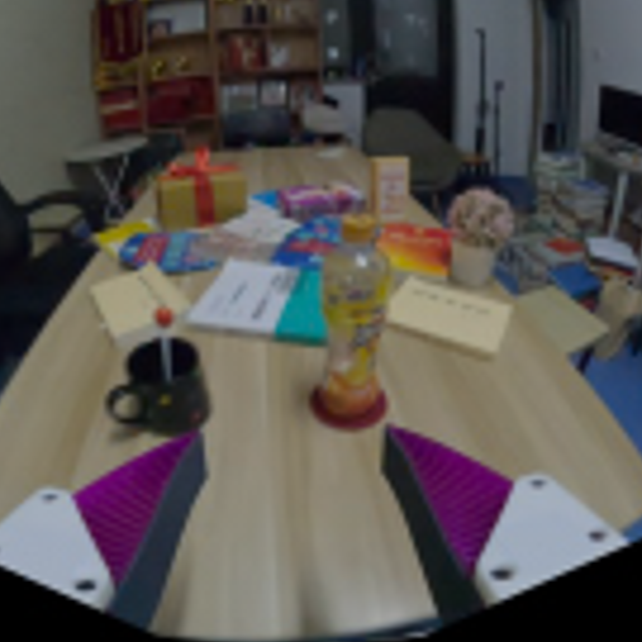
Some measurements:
1. How far away from the viewer does the spot at pixel [463, 335] sit? (Unit: meters)
0.6 m
2. Quick one: how much further out is the spot at pixel [168, 126] than the spot at pixel [135, 273]? (Unit: meters)
2.2 m
3. From where this photo was taken, how far away is the spot at pixel [639, 292]? (Unit: meters)
1.5 m
